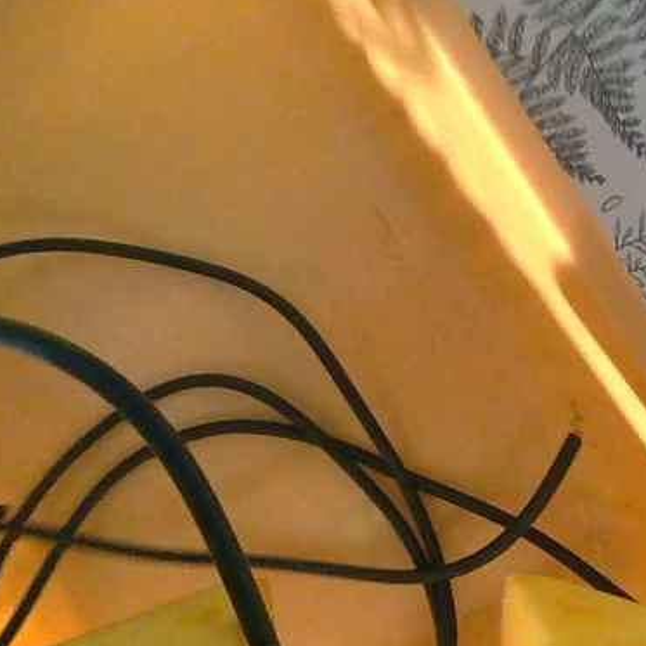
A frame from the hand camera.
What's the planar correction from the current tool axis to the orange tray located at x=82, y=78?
left by 7.3 cm and up by 6.3 cm

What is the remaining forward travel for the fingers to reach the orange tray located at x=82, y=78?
around 10.7 cm

